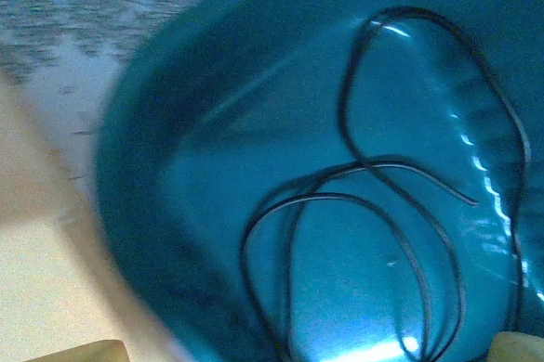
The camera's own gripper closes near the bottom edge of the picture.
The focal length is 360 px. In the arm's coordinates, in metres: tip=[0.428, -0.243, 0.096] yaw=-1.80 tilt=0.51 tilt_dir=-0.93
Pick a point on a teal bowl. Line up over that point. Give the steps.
Teal bowl: at (187, 186)
Going straight down, the gripper lands at: (251, 289)
Gap right in the picture ≈ -0.026 m
Gap up in the picture ≈ 0.046 m
Picture right, in the arm's axes = (cos(yaw), sin(yaw)) = (cos(-1.80), sin(-1.80)) = (-0.227, -0.974)
Picture up, in the arm's axes = (-sin(yaw), cos(yaw)) = (0.974, -0.227)
Move = gap right × picture right + gap up × picture up = -0.026 × (-0.227, -0.974) + 0.046 × (0.974, -0.227) = (0.051, 0.015) m
Goal = tip + move = (0.428, -0.243) + (0.051, 0.015) = (0.479, -0.228) m
Length of the move = √(0.051² + 0.015²) = 0.053 m
Lined up before moving (within 0.02 m)? 0.053 ≥ 0.02, so no
